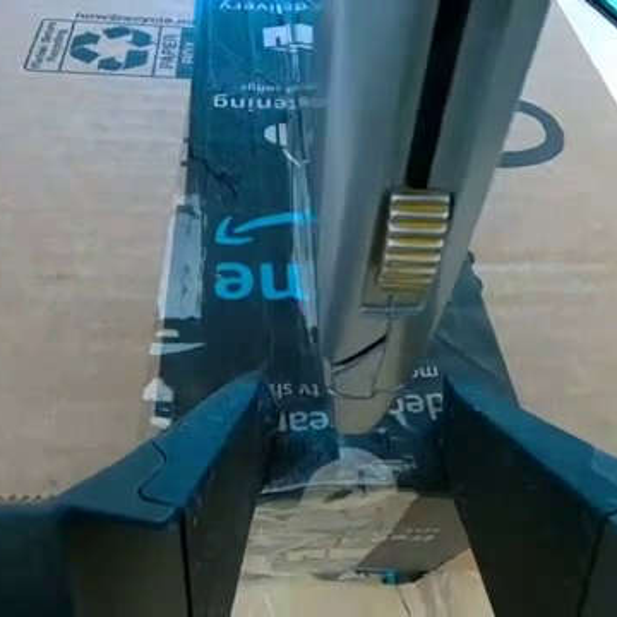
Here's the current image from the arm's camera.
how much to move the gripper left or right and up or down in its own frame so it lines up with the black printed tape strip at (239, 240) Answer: 0.023 m to the left, 0.027 m up
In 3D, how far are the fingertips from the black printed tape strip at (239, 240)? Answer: 0.047 m
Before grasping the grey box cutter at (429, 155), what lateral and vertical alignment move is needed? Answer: 0.006 m to the right, 0.051 m up
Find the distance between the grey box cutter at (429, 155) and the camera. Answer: 0.064 m
